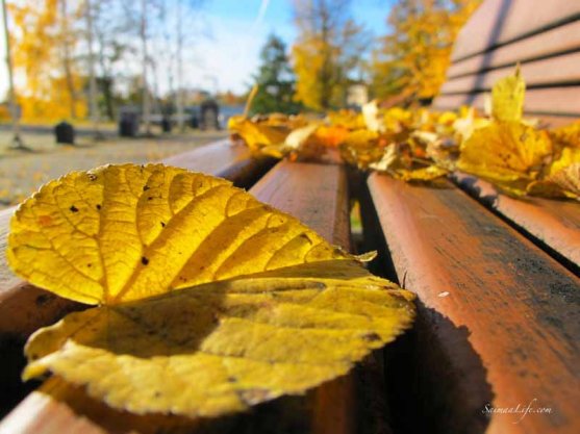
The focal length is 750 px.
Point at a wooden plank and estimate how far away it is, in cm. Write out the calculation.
Pixel: (224, 161)
Opposite edges: (164, 159), (270, 167)
Size in the image = sqrt((270 - 164)^2 + (167 - 159)^2) = 106 px
True size ≈ 6.5 cm
Depth = focal length * true size / size in the image = 750 * 6.5 / 106 = 46.0 cm
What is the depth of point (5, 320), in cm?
24.4
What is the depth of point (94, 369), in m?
0.22
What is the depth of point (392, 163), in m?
0.42
